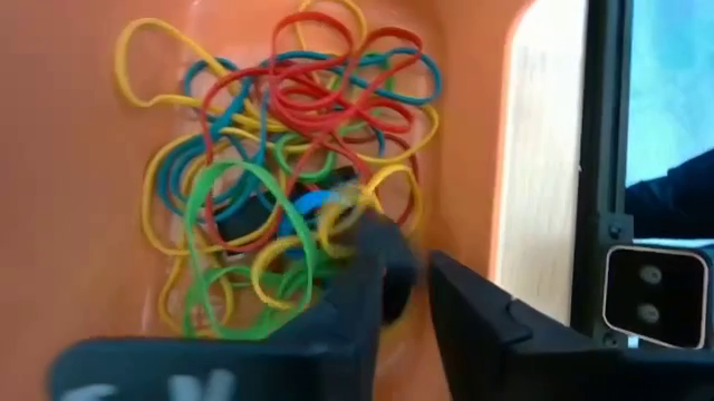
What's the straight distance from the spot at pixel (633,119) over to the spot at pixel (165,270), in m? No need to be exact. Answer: 0.26m
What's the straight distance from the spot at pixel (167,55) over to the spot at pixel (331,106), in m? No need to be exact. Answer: 0.07m
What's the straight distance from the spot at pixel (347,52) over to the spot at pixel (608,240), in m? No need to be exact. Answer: 0.17m
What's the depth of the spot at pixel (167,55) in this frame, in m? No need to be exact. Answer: 0.14m
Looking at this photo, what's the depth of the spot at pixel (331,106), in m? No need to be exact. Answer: 0.14m
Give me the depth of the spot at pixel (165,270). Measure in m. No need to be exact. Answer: 0.14m
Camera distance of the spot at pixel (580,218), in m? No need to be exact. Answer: 0.20m
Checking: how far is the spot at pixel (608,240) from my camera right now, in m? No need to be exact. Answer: 0.19m
